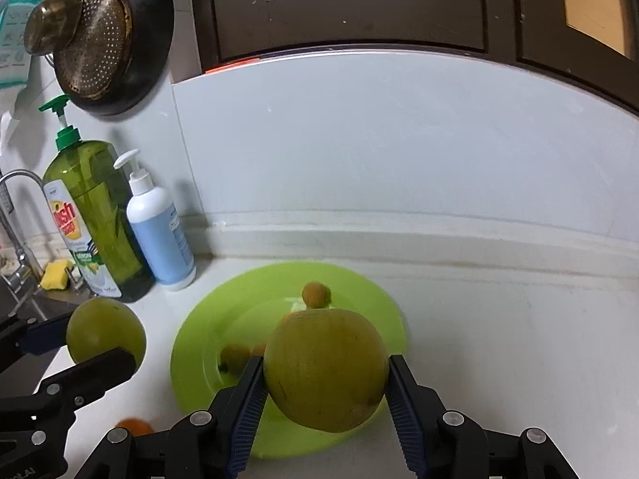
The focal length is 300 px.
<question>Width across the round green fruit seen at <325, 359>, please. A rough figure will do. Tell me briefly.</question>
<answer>Roughly 0.05 m.</answer>
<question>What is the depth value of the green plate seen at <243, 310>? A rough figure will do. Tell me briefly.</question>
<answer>Approximately 0.31 m.</answer>
